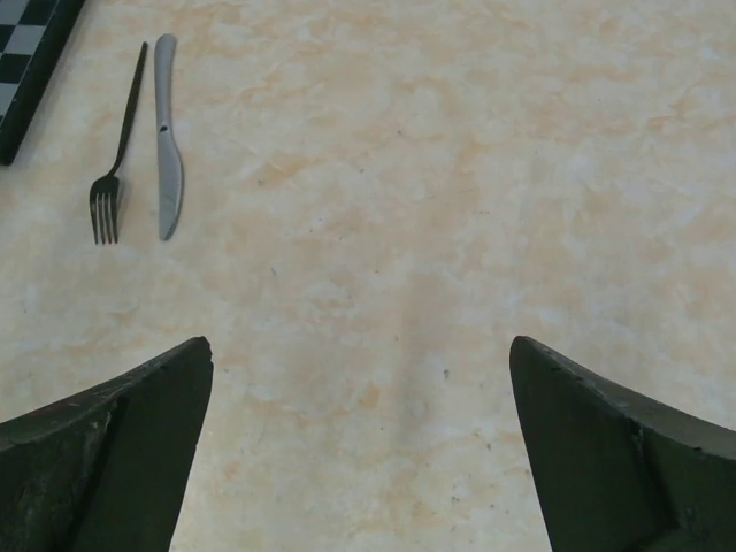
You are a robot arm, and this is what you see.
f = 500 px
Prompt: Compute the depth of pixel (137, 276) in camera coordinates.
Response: 0.418 meters

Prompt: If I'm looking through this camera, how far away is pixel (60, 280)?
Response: 0.429 meters

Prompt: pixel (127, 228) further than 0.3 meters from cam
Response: Yes

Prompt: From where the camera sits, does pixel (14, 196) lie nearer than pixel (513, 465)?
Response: No

